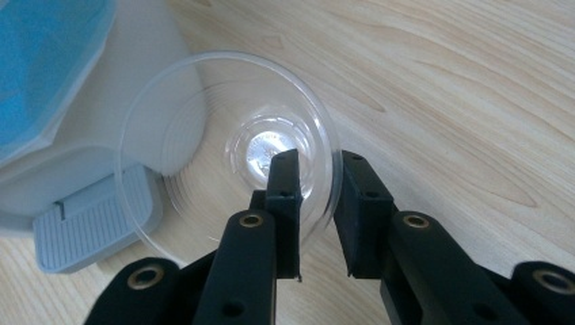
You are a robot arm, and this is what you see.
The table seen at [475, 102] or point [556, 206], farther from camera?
the table seen at [475, 102]
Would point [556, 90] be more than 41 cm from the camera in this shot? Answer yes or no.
no
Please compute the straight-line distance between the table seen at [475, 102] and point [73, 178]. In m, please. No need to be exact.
about 0.24 m
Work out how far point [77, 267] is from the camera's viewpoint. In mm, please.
about 153 mm
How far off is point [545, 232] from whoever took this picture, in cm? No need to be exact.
about 16 cm
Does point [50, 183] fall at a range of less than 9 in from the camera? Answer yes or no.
yes
